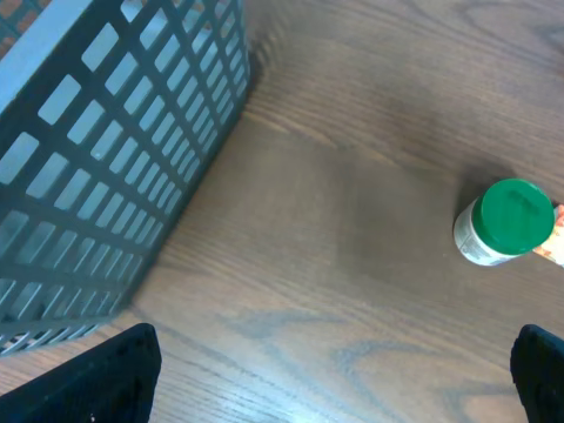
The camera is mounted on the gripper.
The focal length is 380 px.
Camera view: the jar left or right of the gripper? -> Right
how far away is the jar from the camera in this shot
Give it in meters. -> 0.330 m
